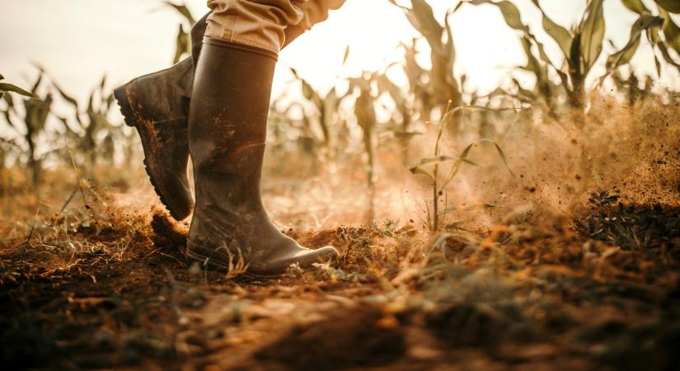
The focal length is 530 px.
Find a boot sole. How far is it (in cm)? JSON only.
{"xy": [145, 141], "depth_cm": 99.0}
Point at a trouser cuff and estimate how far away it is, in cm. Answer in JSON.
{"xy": [241, 47], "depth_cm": 87.0}
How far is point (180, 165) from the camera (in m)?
1.001
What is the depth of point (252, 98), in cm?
90.0
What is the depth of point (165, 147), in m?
0.985
